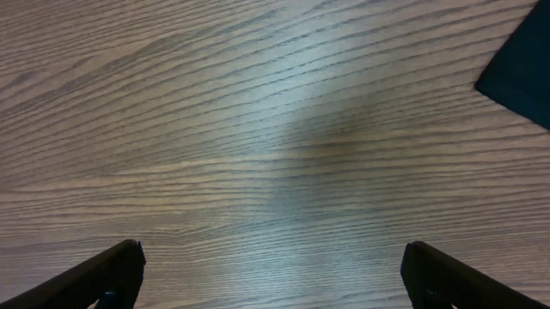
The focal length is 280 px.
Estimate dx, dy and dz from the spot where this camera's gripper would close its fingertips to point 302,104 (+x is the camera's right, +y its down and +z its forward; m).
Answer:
(0.028, -0.079, 0.158)

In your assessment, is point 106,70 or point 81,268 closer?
point 81,268

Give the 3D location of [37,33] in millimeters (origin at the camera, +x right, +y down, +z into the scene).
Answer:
(-235, -121, 276)

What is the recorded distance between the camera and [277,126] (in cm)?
26.1

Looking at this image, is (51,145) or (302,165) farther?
(51,145)

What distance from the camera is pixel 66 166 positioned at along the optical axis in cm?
30.6

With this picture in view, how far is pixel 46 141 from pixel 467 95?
41.8 cm

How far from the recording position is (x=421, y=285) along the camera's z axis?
0.276 feet

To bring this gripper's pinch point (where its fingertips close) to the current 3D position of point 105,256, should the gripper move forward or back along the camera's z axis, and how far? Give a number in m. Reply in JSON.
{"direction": "back", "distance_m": 0.018}

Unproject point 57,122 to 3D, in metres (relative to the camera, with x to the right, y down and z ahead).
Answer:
(-0.231, -0.033, 0.296)

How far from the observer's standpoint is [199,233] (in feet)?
0.985

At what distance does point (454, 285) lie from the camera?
6.9 centimetres

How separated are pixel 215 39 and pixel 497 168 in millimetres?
273

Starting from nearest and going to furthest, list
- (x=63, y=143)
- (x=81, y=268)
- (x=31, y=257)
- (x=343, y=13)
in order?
(x=81, y=268) → (x=343, y=13) → (x=63, y=143) → (x=31, y=257)

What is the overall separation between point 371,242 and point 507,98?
0.555ft

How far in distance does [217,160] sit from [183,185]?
0.049 meters

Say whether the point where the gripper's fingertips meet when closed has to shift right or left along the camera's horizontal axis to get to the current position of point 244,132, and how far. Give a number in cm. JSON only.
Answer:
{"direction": "left", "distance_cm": 2.7}

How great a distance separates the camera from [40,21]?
27.3 cm

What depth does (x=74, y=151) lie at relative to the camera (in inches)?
11.85

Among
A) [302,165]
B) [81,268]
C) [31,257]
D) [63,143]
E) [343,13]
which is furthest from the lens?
[31,257]

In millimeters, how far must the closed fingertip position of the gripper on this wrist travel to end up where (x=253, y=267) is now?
223

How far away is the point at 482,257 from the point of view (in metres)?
0.259

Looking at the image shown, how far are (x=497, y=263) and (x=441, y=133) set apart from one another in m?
0.138

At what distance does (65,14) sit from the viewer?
0.877ft

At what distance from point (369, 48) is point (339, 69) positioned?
30 mm

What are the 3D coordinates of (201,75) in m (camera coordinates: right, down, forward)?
(-0.067, -0.073, 0.261)

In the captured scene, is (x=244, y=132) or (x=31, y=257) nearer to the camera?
(x=244, y=132)
